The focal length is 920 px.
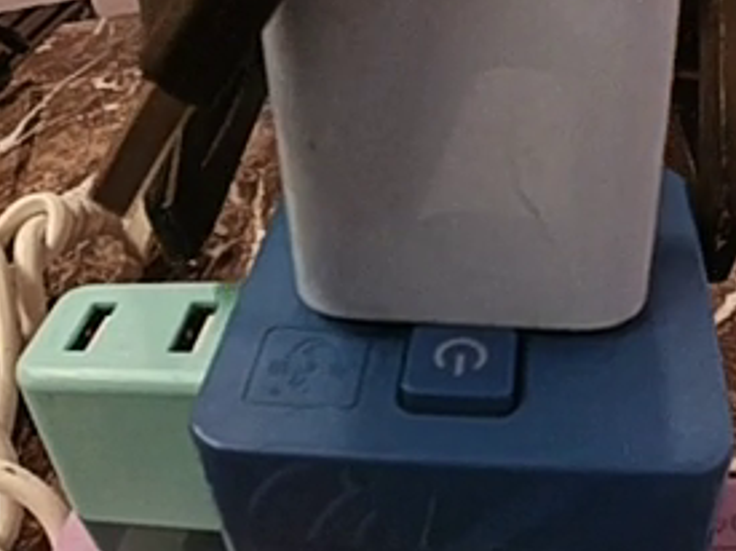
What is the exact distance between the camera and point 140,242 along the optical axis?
12.14 inches

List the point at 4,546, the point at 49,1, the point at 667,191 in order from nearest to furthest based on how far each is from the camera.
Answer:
the point at 667,191 → the point at 4,546 → the point at 49,1

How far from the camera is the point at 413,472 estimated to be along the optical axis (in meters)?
0.09

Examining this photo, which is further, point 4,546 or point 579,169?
point 4,546

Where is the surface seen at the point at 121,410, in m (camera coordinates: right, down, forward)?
(-0.036, 0.019, 0.131)

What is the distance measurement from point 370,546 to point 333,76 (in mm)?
48

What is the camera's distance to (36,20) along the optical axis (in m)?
0.60

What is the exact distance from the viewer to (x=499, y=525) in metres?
0.09

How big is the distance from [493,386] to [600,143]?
2.6 cm

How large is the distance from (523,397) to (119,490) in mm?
79

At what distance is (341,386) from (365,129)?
0.086 feet

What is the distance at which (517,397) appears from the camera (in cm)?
9.1

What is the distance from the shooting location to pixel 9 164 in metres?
0.39

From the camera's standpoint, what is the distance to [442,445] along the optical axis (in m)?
0.09

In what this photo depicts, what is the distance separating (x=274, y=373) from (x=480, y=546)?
2.8 cm

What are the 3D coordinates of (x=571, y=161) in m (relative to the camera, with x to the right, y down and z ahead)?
(0.019, -0.011, 0.086)

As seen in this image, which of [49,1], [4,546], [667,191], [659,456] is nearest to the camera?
[659,456]

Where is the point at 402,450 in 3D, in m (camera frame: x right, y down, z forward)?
(0.003, 0.017, 0.087)

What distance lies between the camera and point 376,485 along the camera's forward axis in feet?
0.29

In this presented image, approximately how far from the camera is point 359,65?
0.09 m

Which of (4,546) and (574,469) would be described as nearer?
(574,469)

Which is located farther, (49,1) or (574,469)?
(49,1)
